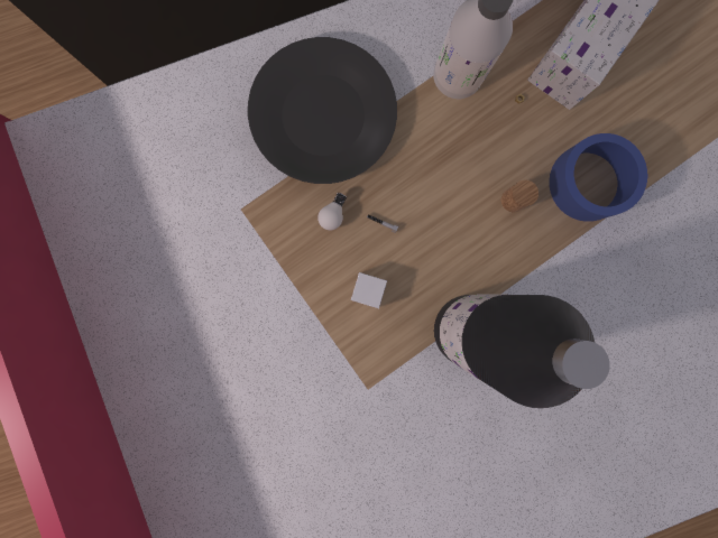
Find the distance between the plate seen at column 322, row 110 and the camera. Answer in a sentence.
It's 641 mm away.
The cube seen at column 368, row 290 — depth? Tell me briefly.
Looks like 602 mm.
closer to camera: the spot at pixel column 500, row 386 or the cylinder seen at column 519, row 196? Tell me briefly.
The spot at pixel column 500, row 386, it seems.
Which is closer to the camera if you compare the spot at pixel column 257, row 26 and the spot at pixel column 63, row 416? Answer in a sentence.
It looks like the spot at pixel column 63, row 416 is nearer.
